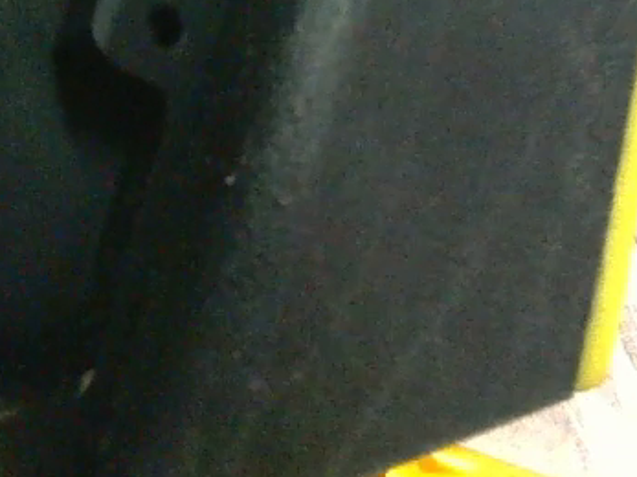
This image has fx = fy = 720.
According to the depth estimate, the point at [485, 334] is 49 mm from the camera.
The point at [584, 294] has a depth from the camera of 56 mm.
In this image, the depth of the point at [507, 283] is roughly 50 mm.
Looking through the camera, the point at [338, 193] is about 42 mm away.
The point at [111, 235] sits 38 mm from the camera.
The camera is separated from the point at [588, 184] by 55 mm.
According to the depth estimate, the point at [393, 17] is 44 mm from the camera.
